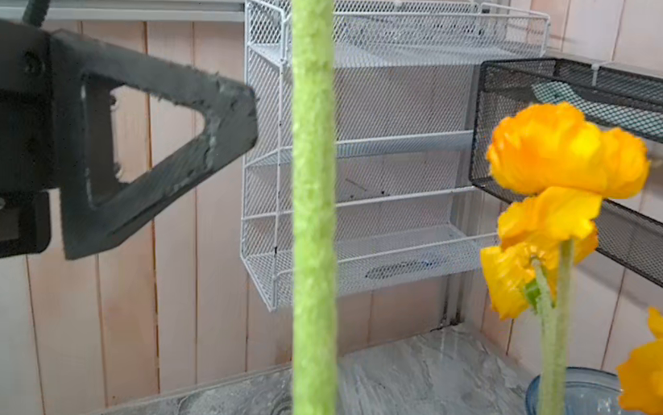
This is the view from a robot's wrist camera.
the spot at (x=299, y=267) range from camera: 7.6cm
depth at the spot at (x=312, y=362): 7.6cm
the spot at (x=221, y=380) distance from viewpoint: 76.6cm
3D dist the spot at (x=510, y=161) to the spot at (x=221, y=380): 68.3cm
